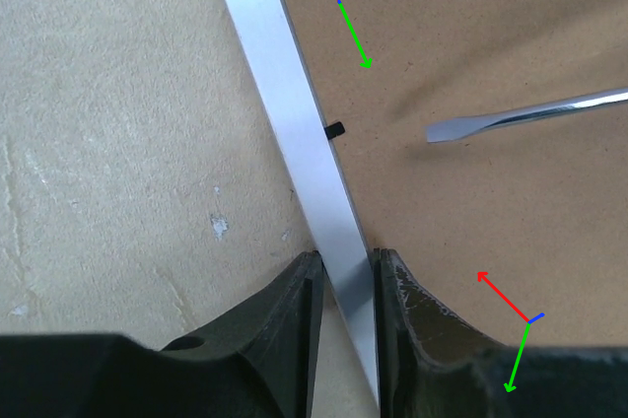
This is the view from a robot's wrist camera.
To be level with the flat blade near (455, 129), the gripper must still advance three centimetres.
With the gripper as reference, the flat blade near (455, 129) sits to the right.
